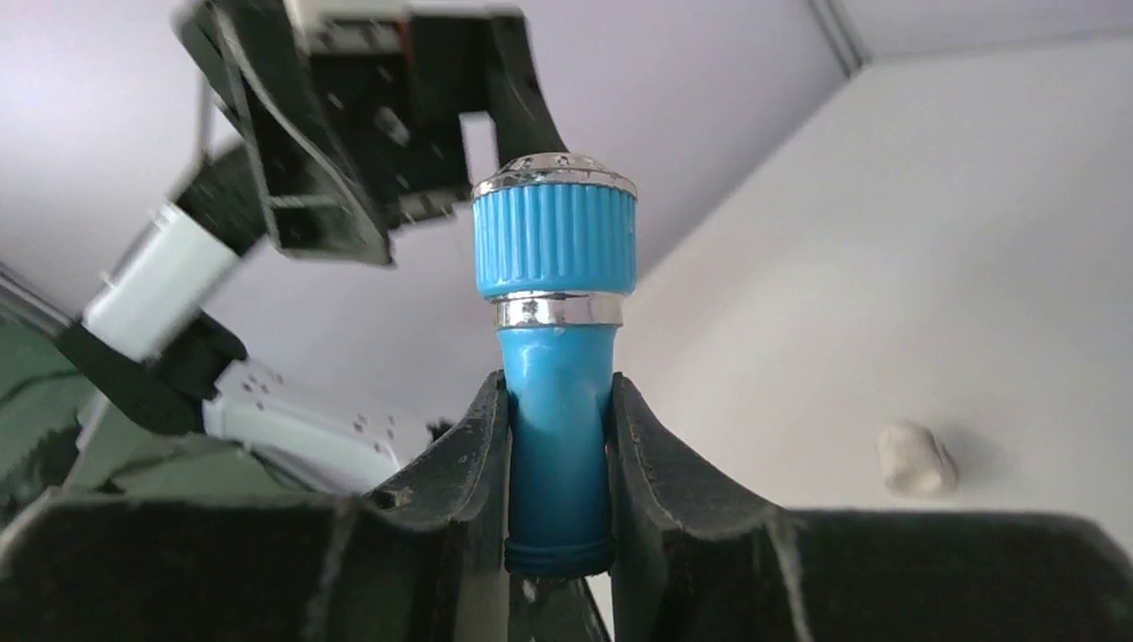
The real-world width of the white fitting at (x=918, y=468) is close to 4 cm.
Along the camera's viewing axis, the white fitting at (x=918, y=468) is 34 cm out.
